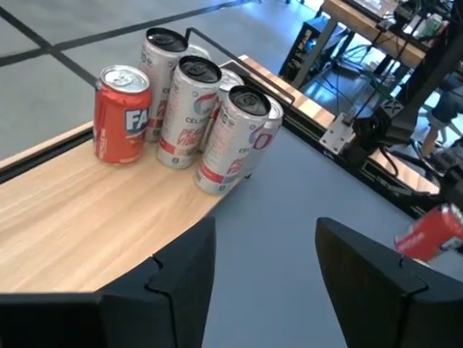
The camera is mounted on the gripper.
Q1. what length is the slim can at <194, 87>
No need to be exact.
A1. 164 mm

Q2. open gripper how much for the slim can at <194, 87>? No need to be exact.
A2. 56 mm

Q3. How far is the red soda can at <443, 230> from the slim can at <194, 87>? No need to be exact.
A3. 429 mm

